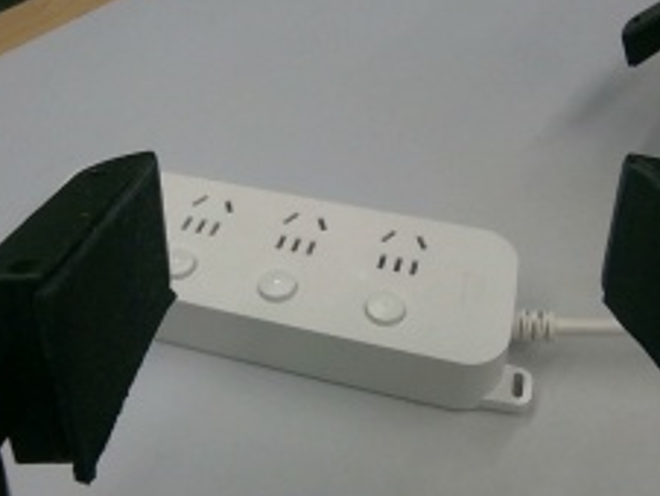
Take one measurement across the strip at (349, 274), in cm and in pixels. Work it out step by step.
Actual span ≈ 7.3 cm
Opposite edges: (330, 381), (362, 209)
Span in the image = √((362 - 330)² + (381 - 209)²) = 175 px
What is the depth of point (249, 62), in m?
0.42
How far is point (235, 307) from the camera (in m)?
0.24
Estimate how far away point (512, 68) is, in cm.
40.7
